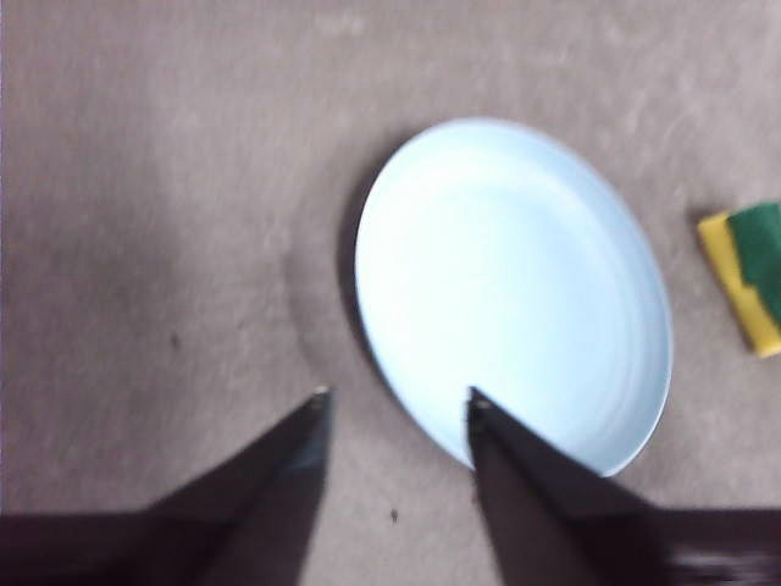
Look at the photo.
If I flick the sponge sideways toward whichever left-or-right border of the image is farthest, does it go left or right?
Left.
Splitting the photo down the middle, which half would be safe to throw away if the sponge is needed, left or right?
Left.
